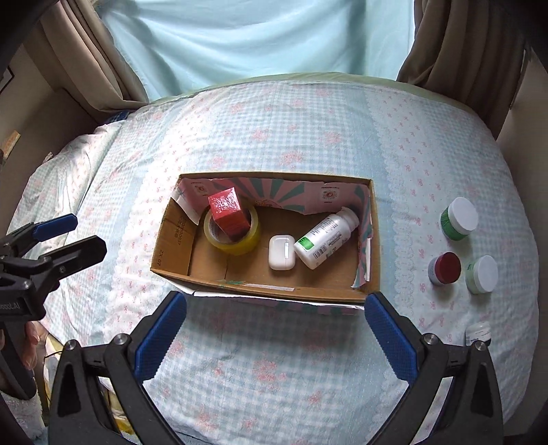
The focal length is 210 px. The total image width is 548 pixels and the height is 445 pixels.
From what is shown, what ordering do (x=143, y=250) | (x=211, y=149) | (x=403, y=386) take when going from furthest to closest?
(x=211, y=149), (x=143, y=250), (x=403, y=386)

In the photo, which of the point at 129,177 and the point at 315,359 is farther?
the point at 129,177

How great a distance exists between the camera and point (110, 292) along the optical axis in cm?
38.3

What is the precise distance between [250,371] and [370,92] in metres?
0.726

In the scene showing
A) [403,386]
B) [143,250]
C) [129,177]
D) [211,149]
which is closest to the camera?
[403,386]

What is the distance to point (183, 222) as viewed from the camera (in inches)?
13.64

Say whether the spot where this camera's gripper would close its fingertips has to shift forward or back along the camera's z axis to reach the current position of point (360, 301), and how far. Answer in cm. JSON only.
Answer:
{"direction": "forward", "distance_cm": 9.0}

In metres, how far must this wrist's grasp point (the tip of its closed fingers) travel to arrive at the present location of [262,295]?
0.118

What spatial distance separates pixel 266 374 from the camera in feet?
0.915

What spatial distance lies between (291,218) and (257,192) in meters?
0.075

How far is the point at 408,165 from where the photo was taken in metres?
0.364

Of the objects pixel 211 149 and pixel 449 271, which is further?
pixel 211 149

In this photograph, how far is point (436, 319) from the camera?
0.260 metres

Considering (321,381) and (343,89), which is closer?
(321,381)

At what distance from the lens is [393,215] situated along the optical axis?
0.340m

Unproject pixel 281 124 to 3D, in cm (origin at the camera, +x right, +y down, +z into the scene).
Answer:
(1.7, -26.8, 46.1)

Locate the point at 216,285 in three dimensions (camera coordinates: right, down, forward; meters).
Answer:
(-0.072, 0.063, 0.250)

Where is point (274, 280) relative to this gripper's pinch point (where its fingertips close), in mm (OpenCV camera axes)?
(-2, 37, 210)

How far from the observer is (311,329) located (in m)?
0.300

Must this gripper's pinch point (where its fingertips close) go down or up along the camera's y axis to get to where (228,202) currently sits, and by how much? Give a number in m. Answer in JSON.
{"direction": "up", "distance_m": 0.082}

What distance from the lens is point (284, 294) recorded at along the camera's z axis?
232mm

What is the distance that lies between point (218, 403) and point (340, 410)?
0.203 metres

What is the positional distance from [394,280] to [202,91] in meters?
0.803

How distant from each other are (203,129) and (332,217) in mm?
441

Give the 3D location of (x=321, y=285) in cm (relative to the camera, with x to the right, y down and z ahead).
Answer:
(7.3, 8.0, 32.2)

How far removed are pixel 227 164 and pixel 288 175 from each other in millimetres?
211

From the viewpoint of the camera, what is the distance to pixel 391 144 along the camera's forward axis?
0.389 m
